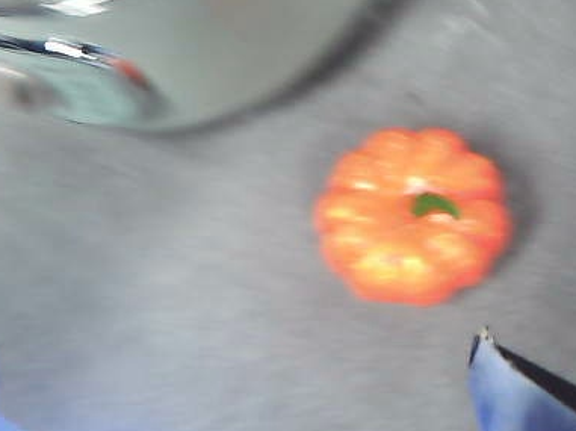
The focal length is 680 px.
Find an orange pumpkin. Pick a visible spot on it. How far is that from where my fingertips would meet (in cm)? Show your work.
Where the fingertips would meet: at (233, 353), depth ≈ 13.4 cm
Orange pumpkin: at (411, 215), depth ≈ 29.0 cm
Forward = object depth − fingertip depth = 29.0 − 13.4 = 15.6 cm
Right of the fingertips ≈ 7.6 cm
Down from the fingertips ≈ -2.9 cm
Distance = √(forward² + right² + down²) = √(15.6² + 7.6² + (-2.9)²) = 17.6 cm
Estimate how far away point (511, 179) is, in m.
0.330
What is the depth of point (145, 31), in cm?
27.9
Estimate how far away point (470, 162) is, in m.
0.291
